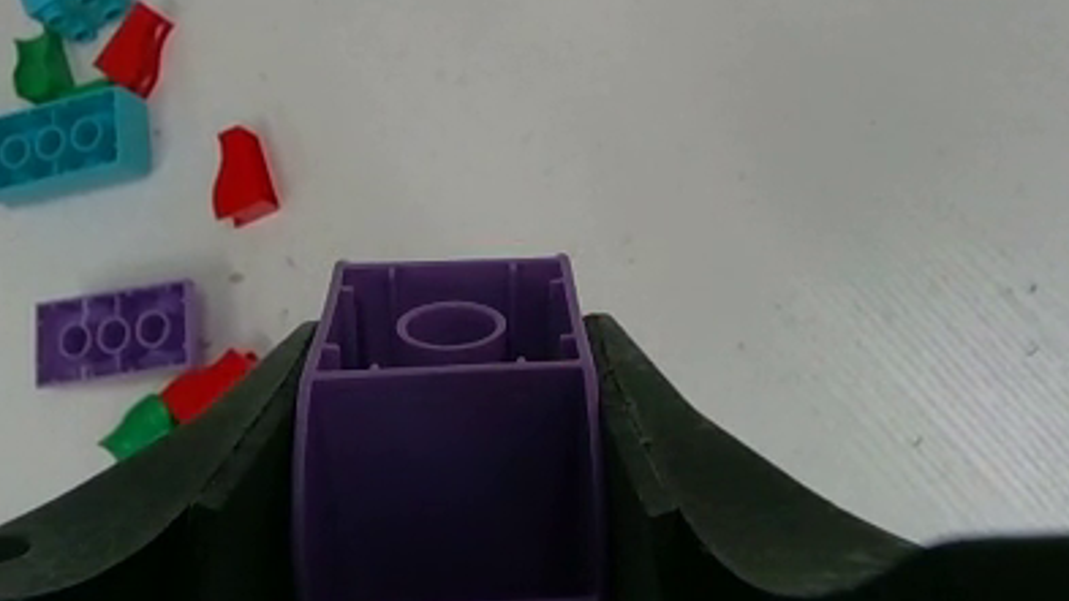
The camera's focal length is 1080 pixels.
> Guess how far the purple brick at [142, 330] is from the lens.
I'd estimate 38.5 centimeters.
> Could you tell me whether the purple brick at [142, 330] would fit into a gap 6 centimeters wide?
yes
